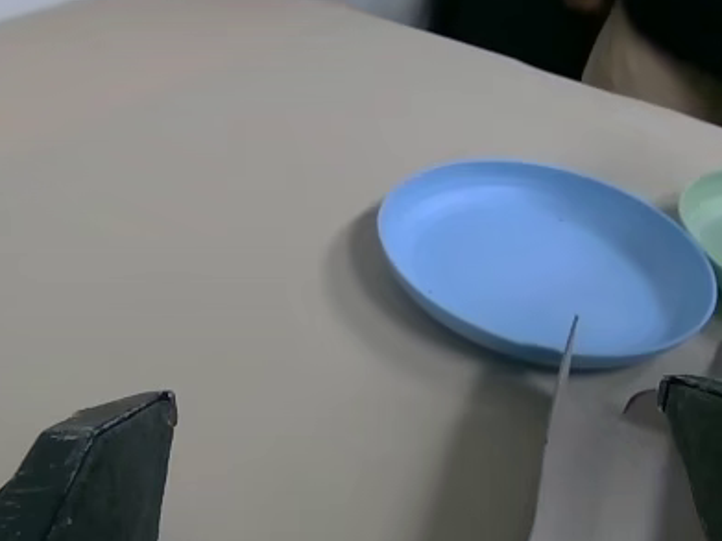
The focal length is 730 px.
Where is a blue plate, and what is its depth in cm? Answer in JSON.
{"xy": [512, 250], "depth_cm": 42.6}
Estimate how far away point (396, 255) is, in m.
0.393
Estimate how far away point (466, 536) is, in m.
0.280
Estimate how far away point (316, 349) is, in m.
0.345
